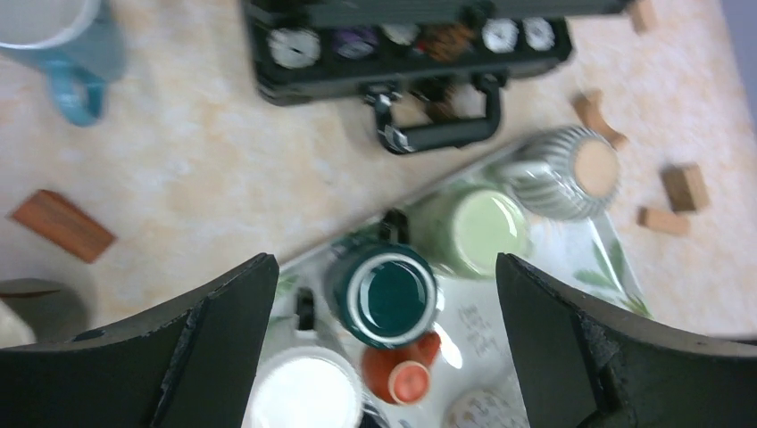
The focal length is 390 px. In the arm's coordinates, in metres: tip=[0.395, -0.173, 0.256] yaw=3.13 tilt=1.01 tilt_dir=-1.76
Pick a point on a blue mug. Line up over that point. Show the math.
Blue mug: pixel (62, 45)
Where the gripper would land: (316, 261)
Offset right in the picture ≈ -0.174 m
Offset up in the picture ≈ 0.133 m
Picture right, in the arm's axes = (cos(yaw), sin(yaw)) = (cos(3.13), sin(3.13)) = (-1.000, 0.012)
Picture up, in the arm's axes = (-sin(yaw), cos(yaw)) = (-0.012, -1.000)
Move = offset right * picture right + offset up * picture up = -0.174 * (-1.000, 0.012) + 0.133 * (-0.012, -1.000) = (0.172, -0.135) m
Target = tip + move = (0.395, -0.173) + (0.172, -0.135) = (0.567, -0.308) m
Length of the move = sqrt(0.172^2 + (-0.135)^2) = 0.219 m
Lined up already (within 0.02 m)? 0.219 >= 0.02, so no
